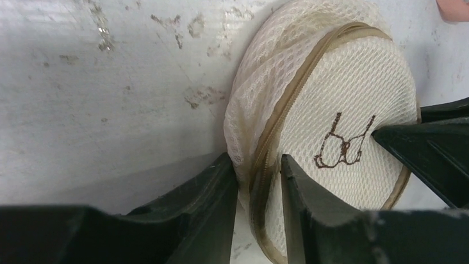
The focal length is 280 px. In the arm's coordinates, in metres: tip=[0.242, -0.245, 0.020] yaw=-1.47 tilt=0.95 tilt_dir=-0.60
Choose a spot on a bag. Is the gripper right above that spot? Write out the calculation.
Bag: at (323, 88)
Going straight down, the gripper lands at: (257, 158)
Offset right in the image ≈ 0.036 m
Offset up in the image ≈ 0.038 m
Image right, in the arm's axes = (cos(yaw), sin(yaw)) = (cos(-1.47), sin(-1.47)) = (0.101, -0.995)
Image up, in the arm's axes = (-sin(yaw), cos(yaw)) = (0.995, 0.101)
Move = offset right * image right + offset up * image up = 0.036 * (0.101, -0.995) + 0.038 * (0.995, 0.101) = (0.041, -0.032) m
Target = tip + move = (0.242, -0.245) + (0.041, -0.032) = (0.283, -0.277) m
Length of the move = sqrt(0.041^2 + (-0.032)^2) = 0.052 m
Lined up (within 0.02 m)? 0.052 >= 0.02, so no
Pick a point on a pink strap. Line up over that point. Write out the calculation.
Pink strap: at (457, 11)
Going straight down, the gripper lands at: (257, 158)
Offset right in the image ≈ 0.272 m
Offset up in the image ≈ 0.108 m
Image right, in the arm's axes = (cos(yaw), sin(yaw)) = (cos(-1.47), sin(-1.47)) = (0.101, -0.995)
Image up, in the arm's axes = (-sin(yaw), cos(yaw)) = (0.995, 0.101)
Move = offset right * image right + offset up * image up = 0.272 * (0.101, -0.995) + 0.108 * (0.995, 0.101) = (0.135, -0.260) m
Target = tip + move = (0.242, -0.245) + (0.135, -0.260) = (0.377, -0.505) m
Length of the move = sqrt(0.135^2 + (-0.260)^2) = 0.293 m
Lined up already (within 0.02 m)? 0.293 >= 0.02, so no
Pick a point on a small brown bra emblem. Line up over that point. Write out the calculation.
Small brown bra emblem: at (350, 159)
Going straight down, the gripper lands at: (257, 158)
Offset right in the image ≈ 0.078 m
Offset up in the image ≈ -0.015 m
Image right, in the arm's axes = (cos(yaw), sin(yaw)) = (cos(-1.47), sin(-1.47)) = (0.101, -0.995)
Image up, in the arm's axes = (-sin(yaw), cos(yaw)) = (0.995, 0.101)
Move = offset right * image right + offset up * image up = 0.078 * (0.101, -0.995) + (-0.015) * (0.995, 0.101) = (-0.007, -0.079) m
Target = tip + move = (0.242, -0.245) + (-0.007, -0.079) = (0.235, -0.324) m
Length of the move = sqrt((-0.007)^2 + (-0.079)^2) = 0.079 m
Lined up already (within 0.02 m)? 0.079 >= 0.02, so no
